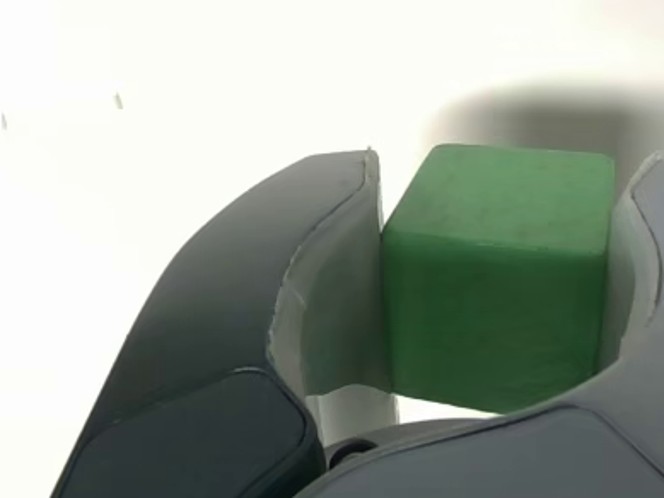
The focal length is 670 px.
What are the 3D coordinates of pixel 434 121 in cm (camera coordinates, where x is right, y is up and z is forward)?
(3.5, 4.4, 22.6)

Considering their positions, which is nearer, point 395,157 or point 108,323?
point 395,157

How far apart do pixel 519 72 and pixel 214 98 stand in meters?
0.11

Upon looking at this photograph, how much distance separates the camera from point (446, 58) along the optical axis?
0.22m

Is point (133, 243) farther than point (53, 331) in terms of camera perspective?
No

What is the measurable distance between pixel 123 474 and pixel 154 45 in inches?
8.23

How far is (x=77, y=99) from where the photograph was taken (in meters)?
0.27

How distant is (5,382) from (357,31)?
263mm

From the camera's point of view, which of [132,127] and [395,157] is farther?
[132,127]

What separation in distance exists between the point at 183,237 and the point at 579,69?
168mm

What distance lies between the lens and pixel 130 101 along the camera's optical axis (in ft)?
0.86

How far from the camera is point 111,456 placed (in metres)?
0.07

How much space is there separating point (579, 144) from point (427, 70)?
56 millimetres

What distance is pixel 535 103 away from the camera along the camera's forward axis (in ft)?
0.70

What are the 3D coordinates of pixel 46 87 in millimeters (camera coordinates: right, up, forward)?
(-114, 65, 271)

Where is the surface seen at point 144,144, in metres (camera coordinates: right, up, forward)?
(-0.074, 0.042, 0.267)

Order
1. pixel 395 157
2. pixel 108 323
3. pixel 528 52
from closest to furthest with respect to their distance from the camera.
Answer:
pixel 528 52 → pixel 395 157 → pixel 108 323

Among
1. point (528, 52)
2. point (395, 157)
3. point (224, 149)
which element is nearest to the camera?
point (528, 52)

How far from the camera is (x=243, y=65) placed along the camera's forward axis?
0.788 feet

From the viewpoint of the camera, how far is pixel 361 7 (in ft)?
0.71

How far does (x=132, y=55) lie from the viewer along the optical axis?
0.25 meters

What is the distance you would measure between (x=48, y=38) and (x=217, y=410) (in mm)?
233

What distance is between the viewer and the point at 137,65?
0.832 ft
